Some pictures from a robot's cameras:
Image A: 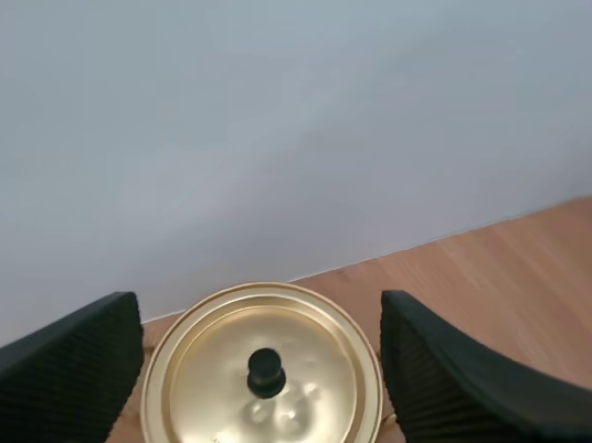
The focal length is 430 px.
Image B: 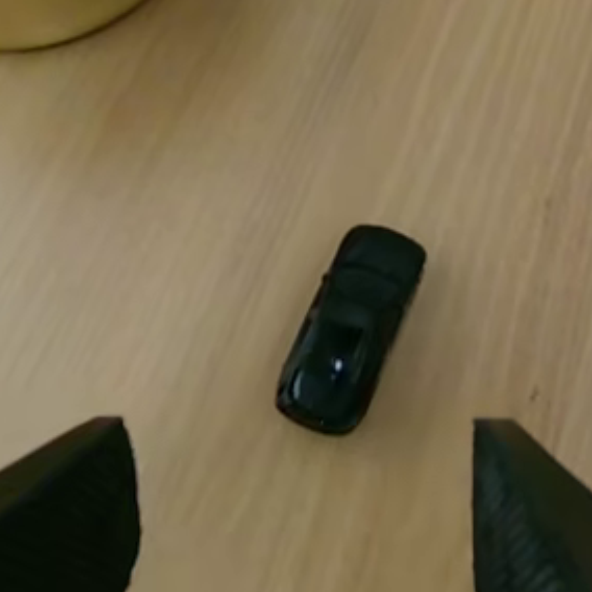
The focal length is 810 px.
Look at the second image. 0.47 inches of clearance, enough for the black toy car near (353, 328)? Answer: no
